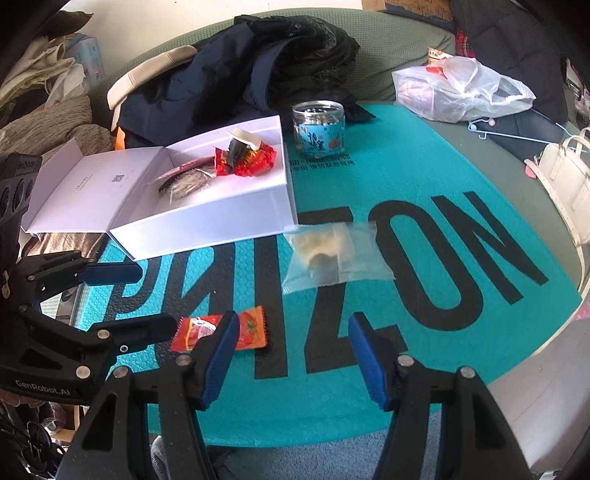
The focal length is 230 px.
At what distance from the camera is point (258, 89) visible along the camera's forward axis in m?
0.308

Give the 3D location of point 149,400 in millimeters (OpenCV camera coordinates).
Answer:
(-55, 56, 60)

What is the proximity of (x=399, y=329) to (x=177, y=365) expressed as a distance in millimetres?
155

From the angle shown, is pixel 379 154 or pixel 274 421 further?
pixel 379 154

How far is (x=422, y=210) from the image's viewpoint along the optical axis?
0.789 ft

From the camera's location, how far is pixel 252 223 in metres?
0.230

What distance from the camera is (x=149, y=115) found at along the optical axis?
0.288 meters

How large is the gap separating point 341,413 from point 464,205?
28.2cm

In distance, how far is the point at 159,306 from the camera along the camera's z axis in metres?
0.206

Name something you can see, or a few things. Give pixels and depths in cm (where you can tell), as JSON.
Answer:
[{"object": "open white box", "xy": [207, 221], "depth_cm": 22.0}, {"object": "hanger", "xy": [518, 136]}, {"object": "white plastic bag", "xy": [457, 92]}, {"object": "red ketchup sachet", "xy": [254, 328], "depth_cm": 17.5}, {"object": "glass jar", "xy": [318, 129]}, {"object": "clear zip bag", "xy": [332, 254]}]

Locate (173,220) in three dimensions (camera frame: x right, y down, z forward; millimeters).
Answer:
(-125, -36, 212)

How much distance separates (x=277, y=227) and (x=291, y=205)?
30 millimetres

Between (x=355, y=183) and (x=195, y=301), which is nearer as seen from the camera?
(x=195, y=301)

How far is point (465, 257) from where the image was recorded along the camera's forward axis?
0.616 ft

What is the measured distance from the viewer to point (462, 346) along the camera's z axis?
0.132m

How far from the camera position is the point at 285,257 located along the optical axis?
223 millimetres

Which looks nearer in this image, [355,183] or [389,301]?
[389,301]

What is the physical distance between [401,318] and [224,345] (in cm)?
13.8
